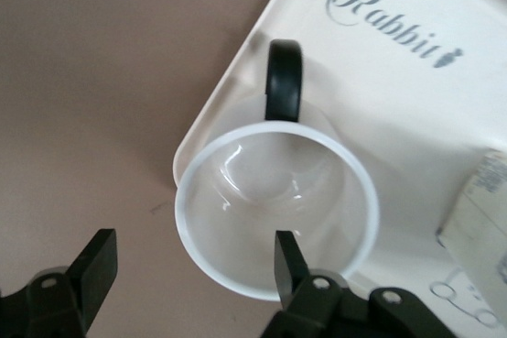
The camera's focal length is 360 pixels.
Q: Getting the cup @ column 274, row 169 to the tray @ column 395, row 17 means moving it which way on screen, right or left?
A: right
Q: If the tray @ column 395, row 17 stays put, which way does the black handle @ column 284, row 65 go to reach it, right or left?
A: right
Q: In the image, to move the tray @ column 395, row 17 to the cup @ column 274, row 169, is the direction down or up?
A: down
